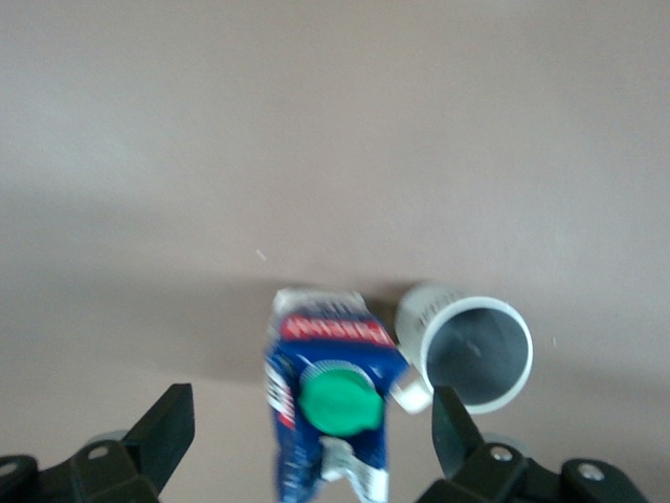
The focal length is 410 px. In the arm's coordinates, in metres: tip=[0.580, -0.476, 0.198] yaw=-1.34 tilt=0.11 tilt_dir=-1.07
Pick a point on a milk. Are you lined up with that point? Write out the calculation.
Milk: at (333, 402)
Where the gripper would land: (308, 367)
Offset right in the image ≈ 0.012 m
Offset up in the image ≈ -0.017 m
Image right, in the arm's axes = (cos(yaw), sin(yaw)) = (cos(-1.34), sin(-1.34)) = (0.229, -0.973)
Image up, in the arm's axes = (-sin(yaw), cos(yaw)) = (0.973, 0.229)
Move = offset right * image right + offset up * image up = 0.012 * (0.229, -0.973) + (-0.017) * (0.973, 0.229) = (-0.014, -0.016) m
New position = tip + move = (0.580, -0.476) + (-0.014, -0.016) = (0.566, -0.492) m
Distance to move = sqrt((-0.014)^2 + (-0.016)^2) = 0.021 m
Lined up (within 0.02 m)? 0.021 >= 0.02, so no
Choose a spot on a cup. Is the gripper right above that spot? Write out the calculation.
Cup: at (476, 351)
Where the gripper would land: (308, 367)
Offset right in the image ≈ 0.145 m
Offset up in the image ≈ -0.030 m (measured in the arm's xy plane; from this camera angle, the point appears above the landing spot)
Image right, in the arm's axes = (cos(yaw), sin(yaw)) = (cos(-1.34), sin(-1.34)) = (0.229, -0.973)
Image up, in the arm's axes = (-sin(yaw), cos(yaw)) = (0.973, 0.229)
Move = offset right * image right + offset up * image up = 0.145 * (0.229, -0.973) + (-0.030) * (0.973, 0.229) = (0.004, -0.148) m
New position = tip + move = (0.580, -0.476) + (0.004, -0.148) = (0.584, -0.624) m
Distance to move = sqrt(0.004^2 + (-0.148)^2) = 0.148 m
Lined up (within 0.02 m)? 0.148 >= 0.02, so no
